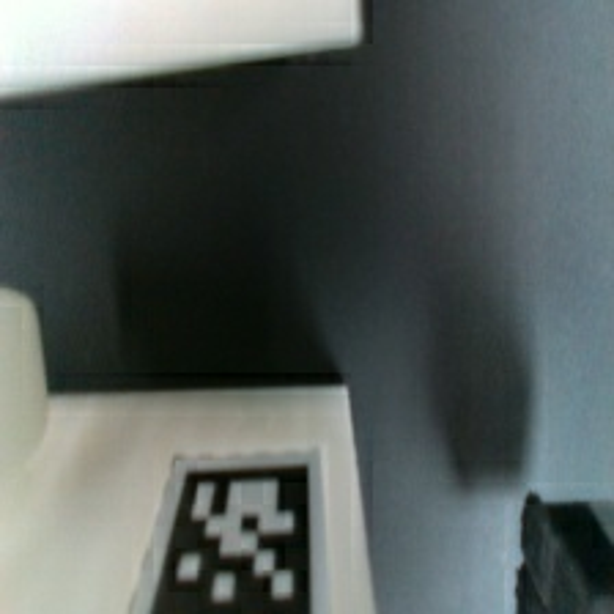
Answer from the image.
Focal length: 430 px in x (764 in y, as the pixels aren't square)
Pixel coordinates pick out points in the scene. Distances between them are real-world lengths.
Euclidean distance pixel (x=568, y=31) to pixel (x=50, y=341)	100 millimetres
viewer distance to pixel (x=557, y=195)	81 millimetres
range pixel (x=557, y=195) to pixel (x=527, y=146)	8 millimetres
